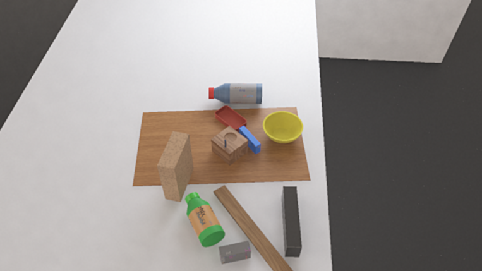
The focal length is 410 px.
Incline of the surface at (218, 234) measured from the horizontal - 89 degrees
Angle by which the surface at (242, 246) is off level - 0 degrees
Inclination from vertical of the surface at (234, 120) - 90 degrees
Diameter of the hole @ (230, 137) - 0.03 m
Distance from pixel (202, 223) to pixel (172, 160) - 0.13 m
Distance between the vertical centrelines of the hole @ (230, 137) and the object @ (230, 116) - 0.09 m
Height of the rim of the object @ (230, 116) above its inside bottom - 0.01 m
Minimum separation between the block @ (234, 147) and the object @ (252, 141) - 0.01 m
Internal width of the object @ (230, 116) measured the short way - 0.04 m
